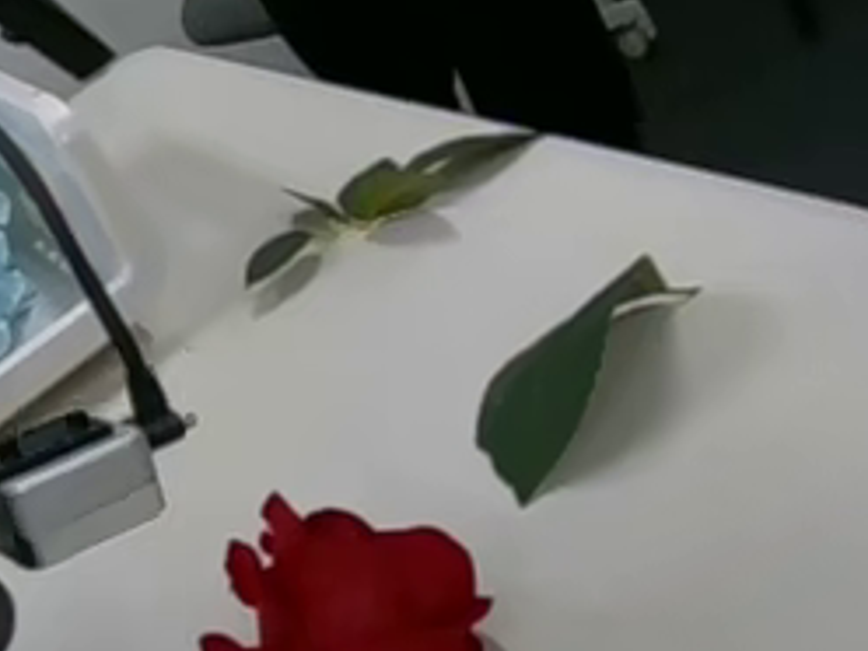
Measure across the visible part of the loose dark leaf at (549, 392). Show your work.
True size: about 9.3 cm
Edge pixels: (494, 466), (650, 259)
Size in the image = sqrt((650 - 494)^2 + (466 - 259)^2) = 259 px
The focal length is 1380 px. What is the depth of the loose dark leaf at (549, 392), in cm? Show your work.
Depth = focal length * true size / size in the image = 1380 * 9.3 / 259 = 49.6 cm
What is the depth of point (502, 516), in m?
0.479
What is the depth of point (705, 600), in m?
0.410
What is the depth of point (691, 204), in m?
0.567
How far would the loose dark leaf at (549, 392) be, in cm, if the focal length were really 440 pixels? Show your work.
Depth = focal length * true size / size in the image = 440 * 9.3 / 259 = 15.8 cm
